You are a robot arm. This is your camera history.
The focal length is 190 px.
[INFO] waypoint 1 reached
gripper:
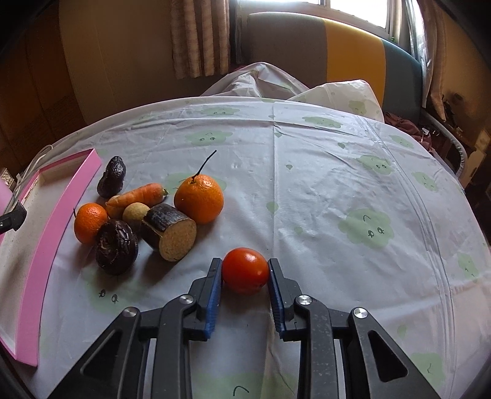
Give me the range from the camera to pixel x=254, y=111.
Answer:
298 millimetres
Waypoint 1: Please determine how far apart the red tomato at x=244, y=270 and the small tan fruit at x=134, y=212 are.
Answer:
102 millimetres
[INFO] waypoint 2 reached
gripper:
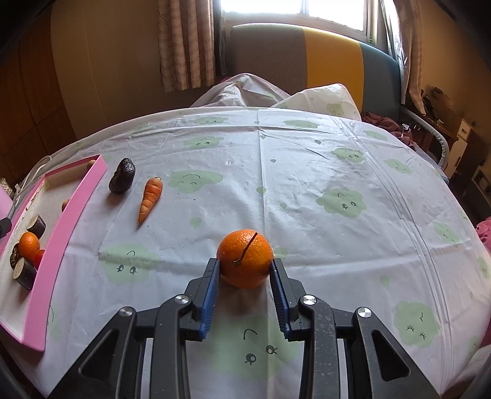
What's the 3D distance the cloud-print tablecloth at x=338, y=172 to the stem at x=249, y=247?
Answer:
182 millimetres
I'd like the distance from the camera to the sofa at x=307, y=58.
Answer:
693 millimetres
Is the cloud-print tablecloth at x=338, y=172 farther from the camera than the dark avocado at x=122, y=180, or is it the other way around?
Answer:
The cloud-print tablecloth
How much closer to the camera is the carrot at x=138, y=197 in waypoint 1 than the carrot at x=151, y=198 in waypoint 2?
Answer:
37 millimetres
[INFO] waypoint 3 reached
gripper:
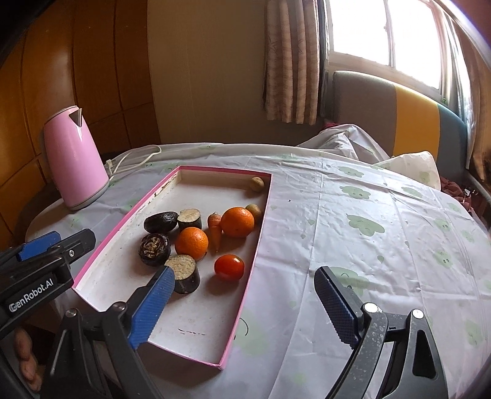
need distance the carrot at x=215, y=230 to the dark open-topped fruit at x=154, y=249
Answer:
80 millimetres
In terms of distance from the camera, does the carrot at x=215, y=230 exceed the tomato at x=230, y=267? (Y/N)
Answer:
Y
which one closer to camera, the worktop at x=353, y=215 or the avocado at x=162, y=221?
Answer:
The avocado
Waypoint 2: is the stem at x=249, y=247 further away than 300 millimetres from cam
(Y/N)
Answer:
N
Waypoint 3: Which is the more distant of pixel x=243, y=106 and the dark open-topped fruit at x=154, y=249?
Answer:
Pixel x=243, y=106
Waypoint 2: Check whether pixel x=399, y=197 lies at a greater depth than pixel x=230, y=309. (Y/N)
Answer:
Y
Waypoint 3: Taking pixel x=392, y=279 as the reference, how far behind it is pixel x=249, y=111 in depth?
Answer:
1030 millimetres
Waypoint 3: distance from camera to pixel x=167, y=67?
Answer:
1137 millimetres
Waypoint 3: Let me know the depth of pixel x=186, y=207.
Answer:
295 millimetres
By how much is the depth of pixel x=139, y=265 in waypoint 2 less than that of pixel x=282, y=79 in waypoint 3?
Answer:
709 millimetres
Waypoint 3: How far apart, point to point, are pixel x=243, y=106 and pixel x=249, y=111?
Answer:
57 millimetres
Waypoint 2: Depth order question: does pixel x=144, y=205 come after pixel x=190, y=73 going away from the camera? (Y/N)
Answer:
N
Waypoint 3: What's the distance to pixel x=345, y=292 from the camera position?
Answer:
78 millimetres
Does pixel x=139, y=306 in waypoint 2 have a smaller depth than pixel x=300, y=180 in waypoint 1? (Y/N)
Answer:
Y
